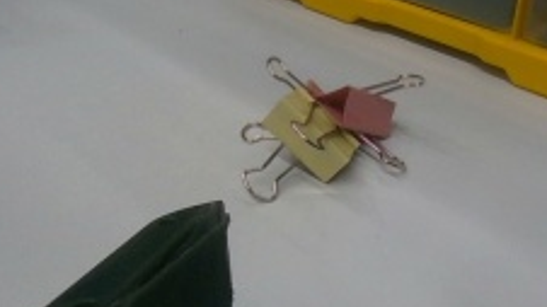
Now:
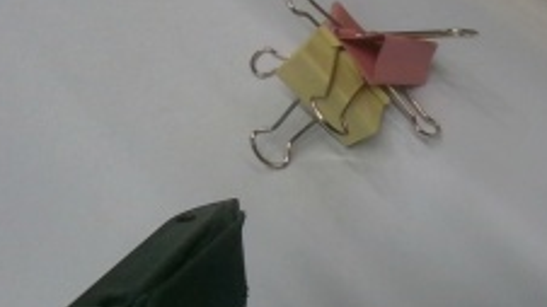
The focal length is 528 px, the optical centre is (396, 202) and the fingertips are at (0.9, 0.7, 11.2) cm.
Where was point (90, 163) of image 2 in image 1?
[100, 209]
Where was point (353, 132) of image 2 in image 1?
[331, 165]
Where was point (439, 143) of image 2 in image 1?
[406, 177]
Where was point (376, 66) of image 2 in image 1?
[344, 113]
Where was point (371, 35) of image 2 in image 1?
[338, 89]
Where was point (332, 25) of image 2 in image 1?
[307, 89]
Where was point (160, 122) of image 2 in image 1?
[164, 177]
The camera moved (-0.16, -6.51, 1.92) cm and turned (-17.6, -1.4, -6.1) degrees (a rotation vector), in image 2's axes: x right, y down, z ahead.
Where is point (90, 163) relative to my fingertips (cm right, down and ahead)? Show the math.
Same point in image 1: (100, 209)
Lens distortion: small
Corrected for the turn = (100, 209) rotated by (17.6, 1.4, 6.1) degrees = (111, 11)
Disparity in y = 11 − 163 = -152 px
Pixels from centre = 11 − 202 = -191 px
Depth = (focal length × move down − pixels from centre × move ahead) / disparity = (528 × (-6.51) − (-191) × 1.92) / (-152) = (-3437.28 − (-366.72)) / (-152) = -3070.56 / (-152) = 20.2 cm
Right of the camera = (x − centre x) × depth / focal length = (90 − 396) × 20.2 / 528 = -11.7 cm
Down from the camera = (y − centre y) × depth / focal length = (163 − 202) × 20.2 / 528 = -1.5 cm
Offset = (right, down, depth) − fingertips = (-11.7, -1.5, 20.2) − (0.9, 0.7, 11.2) = (-12.6, -2.2, 9.0) cm
If I closed now, would that point be between the fingertips? no
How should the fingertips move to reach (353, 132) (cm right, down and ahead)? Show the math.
Same point in image 1: (331, 165)
Lens distortion: small
Corrected for the turn = (331, 165) rotated by (17.6, 1.4, 6.1) degrees = (353, -13)
Disparity in y = -13 − 132 = -145 px
Pixels from centre = -13 − 202 = -215 px
Depth = (focal length × move down − pixels from centre × move ahead) / disparity = (528 × (-6.51) − (-215) × 1.92) / (-145) = (-3437.28 − (-412.8)) / (-145) = -3024.48 / (-145) = 20.9 cm
Right of the camera = (x − centre x) × depth / focal length = (353 − 396) × 20.9 / 528 = -1.7 cm
Down from the camera = (y − centre y) × depth / focal length = (132 − 202) × 20.9 / 528 = -2.8 cm
Offset = (right, down, depth) − fingertips = (-1.7, -2.8, 20.9) − (0.9, 0.7, 11.2) = (-2.6, -3.5, 9.7) cm
If I closed now, would that point be between the fingertips? no
